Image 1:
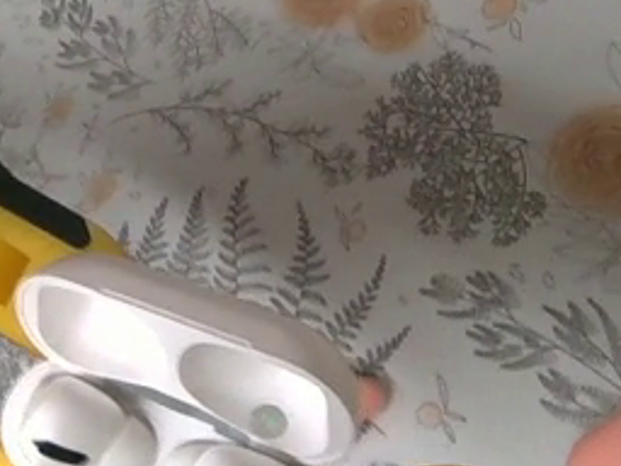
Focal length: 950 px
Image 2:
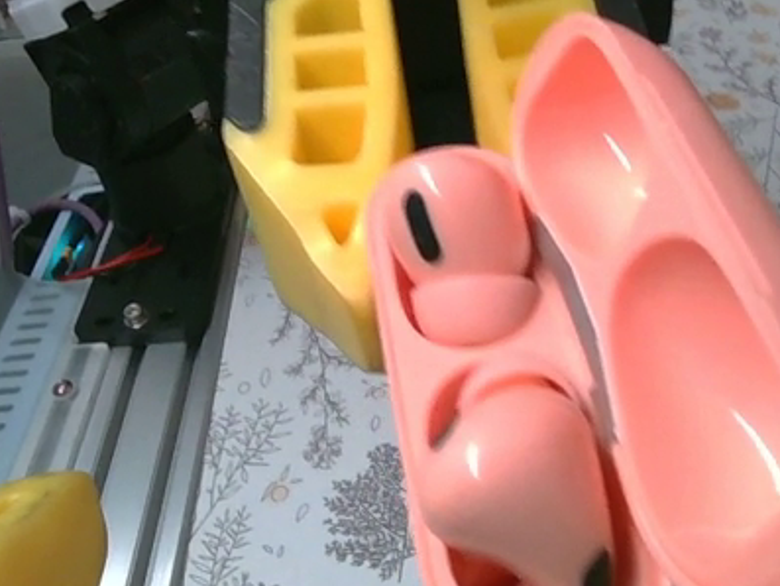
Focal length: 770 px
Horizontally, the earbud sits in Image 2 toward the right.
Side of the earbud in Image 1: left.
